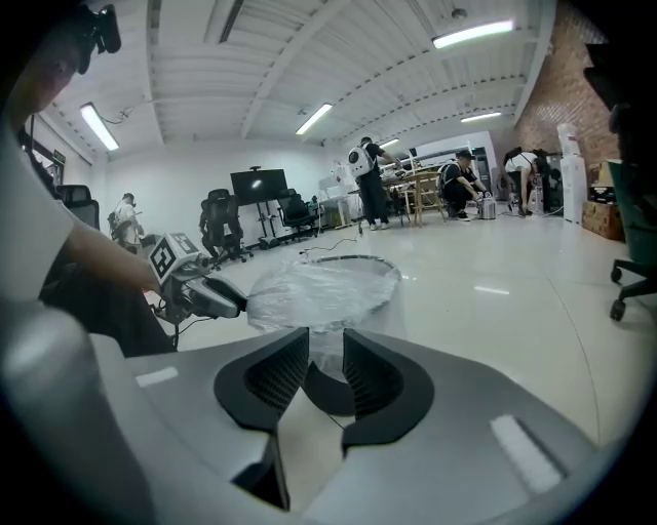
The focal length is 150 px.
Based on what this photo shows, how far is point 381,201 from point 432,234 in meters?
1.020

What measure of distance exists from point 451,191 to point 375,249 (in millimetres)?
1900

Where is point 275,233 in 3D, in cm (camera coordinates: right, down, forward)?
(-126.6, -58.4, 363.3)

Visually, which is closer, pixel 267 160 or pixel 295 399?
pixel 295 399

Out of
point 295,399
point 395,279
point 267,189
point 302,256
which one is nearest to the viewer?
point 395,279

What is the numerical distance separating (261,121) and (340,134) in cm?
256.2

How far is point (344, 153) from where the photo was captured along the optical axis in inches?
189.55

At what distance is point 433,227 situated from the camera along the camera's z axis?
5.852 feet

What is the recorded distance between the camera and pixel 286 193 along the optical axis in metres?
3.193

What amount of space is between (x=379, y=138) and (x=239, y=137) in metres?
4.560

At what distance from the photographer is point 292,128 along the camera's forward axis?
10.913ft

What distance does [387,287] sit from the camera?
172mm

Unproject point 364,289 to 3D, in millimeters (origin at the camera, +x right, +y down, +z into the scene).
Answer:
(44, 39, 179)

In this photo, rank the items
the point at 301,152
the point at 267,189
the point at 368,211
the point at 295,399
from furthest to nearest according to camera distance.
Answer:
the point at 301,152, the point at 267,189, the point at 368,211, the point at 295,399

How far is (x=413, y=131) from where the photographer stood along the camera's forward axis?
400.8 centimetres

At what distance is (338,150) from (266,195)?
3232 mm

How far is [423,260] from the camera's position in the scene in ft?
2.824

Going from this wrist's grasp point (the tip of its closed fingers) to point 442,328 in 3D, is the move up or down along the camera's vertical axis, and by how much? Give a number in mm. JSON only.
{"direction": "down", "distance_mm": 159}

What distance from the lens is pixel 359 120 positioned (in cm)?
345.7

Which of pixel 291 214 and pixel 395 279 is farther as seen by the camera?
pixel 291 214

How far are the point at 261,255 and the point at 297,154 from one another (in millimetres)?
3332

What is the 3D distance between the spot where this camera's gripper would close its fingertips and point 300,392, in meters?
0.325

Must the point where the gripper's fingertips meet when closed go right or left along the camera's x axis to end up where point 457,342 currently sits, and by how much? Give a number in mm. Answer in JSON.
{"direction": "right", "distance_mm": 352}

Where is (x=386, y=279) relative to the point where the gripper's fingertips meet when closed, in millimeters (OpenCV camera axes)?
(81, -25, 80)

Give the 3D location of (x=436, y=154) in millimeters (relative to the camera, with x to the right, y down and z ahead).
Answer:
(3499, -3308, 3802)

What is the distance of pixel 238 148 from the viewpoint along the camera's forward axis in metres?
2.953

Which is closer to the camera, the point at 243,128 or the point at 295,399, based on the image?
the point at 295,399
